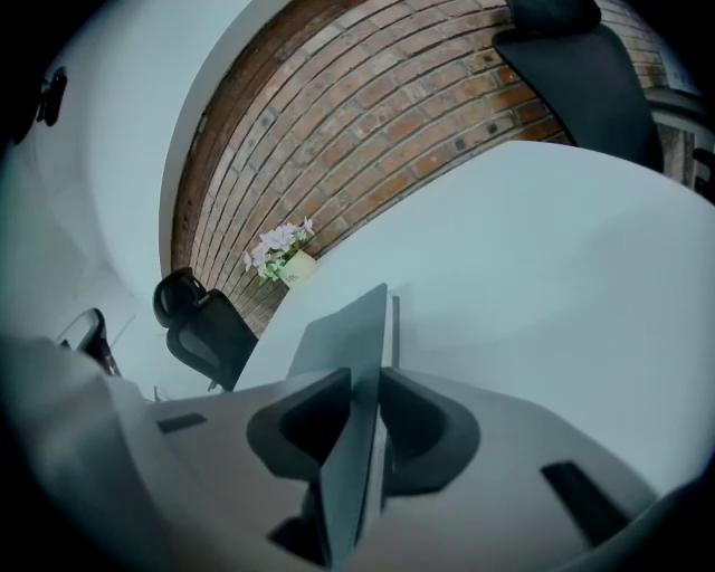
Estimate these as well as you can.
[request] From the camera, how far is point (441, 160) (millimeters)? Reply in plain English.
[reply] From the viewpoint of this photo, point (441, 160) is 377 mm away.
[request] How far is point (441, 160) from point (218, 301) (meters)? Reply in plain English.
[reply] In the real scene, point (441, 160) and point (218, 301) are separated by 1.073 m, point to point.
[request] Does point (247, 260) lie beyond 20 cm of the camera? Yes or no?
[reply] Yes
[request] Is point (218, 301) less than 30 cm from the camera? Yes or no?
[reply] No
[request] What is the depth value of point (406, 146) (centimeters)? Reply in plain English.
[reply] Along the camera's viewing axis, point (406, 146) is 37.1 cm out.
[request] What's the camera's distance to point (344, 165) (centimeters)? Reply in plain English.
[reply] Along the camera's viewing axis, point (344, 165) is 42.7 cm out.
